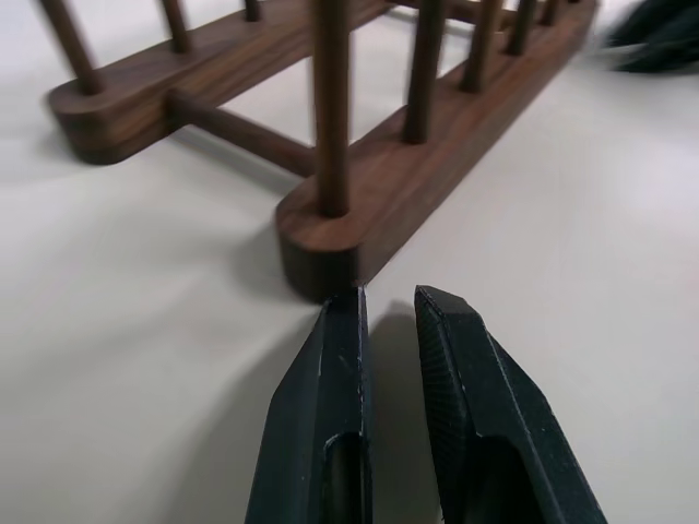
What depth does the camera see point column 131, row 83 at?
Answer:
14.7 centimeters
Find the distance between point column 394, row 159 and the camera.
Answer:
11.5 centimeters
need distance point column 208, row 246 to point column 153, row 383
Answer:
4.0 centimeters
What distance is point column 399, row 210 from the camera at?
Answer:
10.4 centimeters
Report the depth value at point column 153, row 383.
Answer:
9.1 centimeters
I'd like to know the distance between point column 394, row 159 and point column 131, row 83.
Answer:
9.8 centimeters
